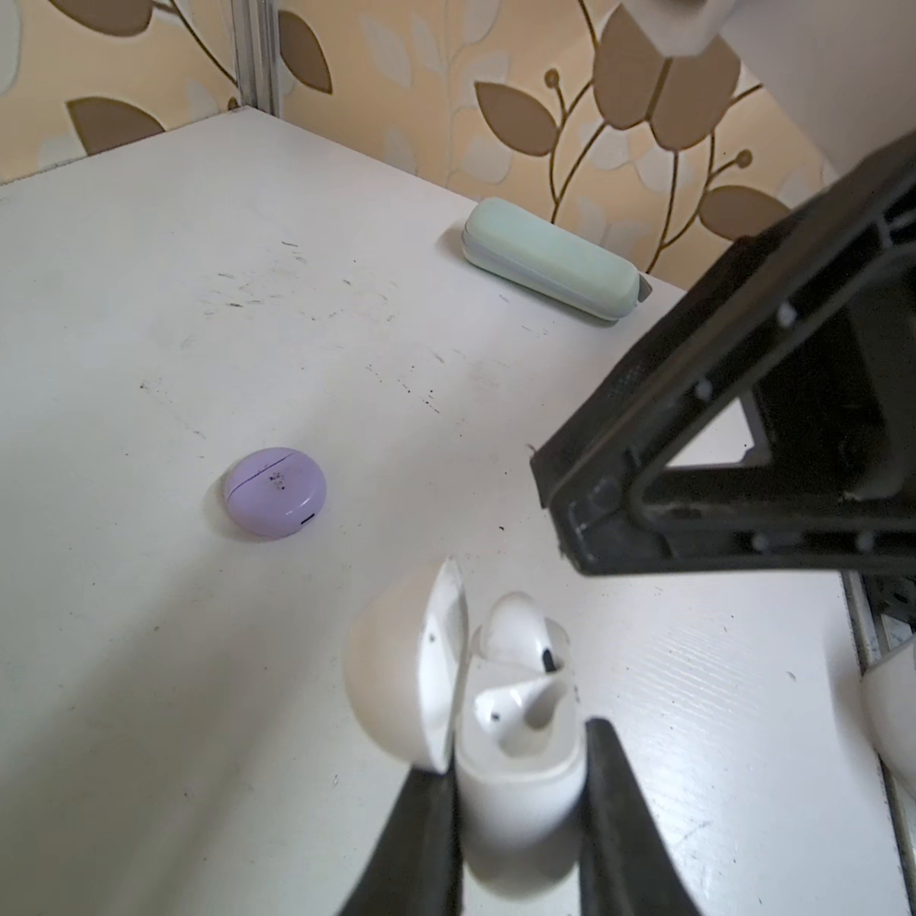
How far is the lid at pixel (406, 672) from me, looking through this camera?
About 0.080 meters from the camera.

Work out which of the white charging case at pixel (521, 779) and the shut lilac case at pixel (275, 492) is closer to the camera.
The white charging case is nearer the lens.

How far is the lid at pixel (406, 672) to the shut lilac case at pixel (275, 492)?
I'd say 0.219 meters.

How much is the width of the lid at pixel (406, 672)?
Just about 0.020 meters.

